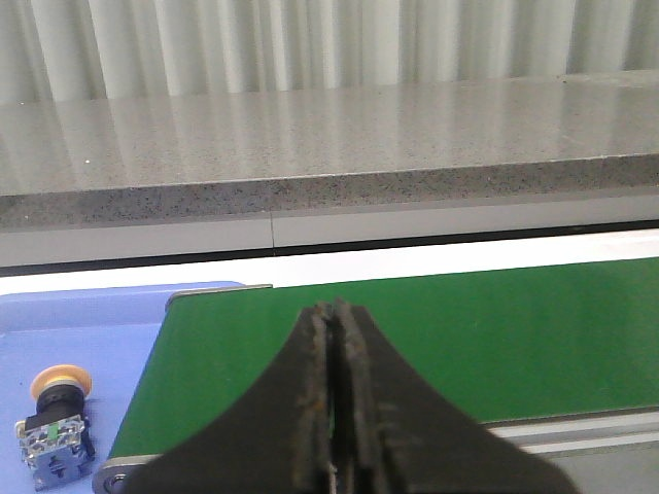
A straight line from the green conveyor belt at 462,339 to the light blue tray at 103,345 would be 0.301 m long.
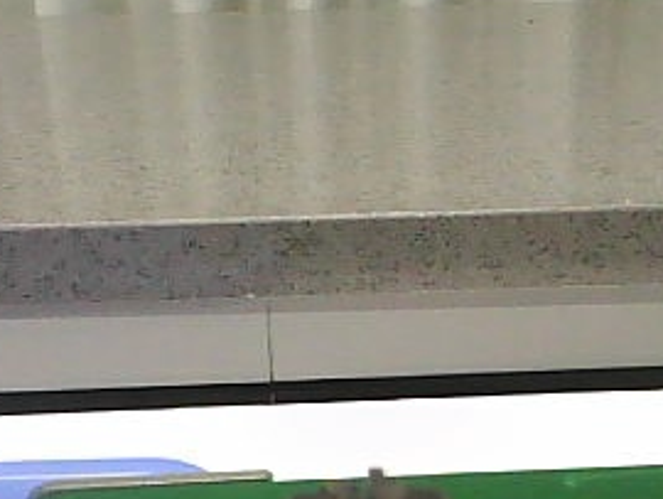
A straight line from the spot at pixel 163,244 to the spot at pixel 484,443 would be 0.169 m long.
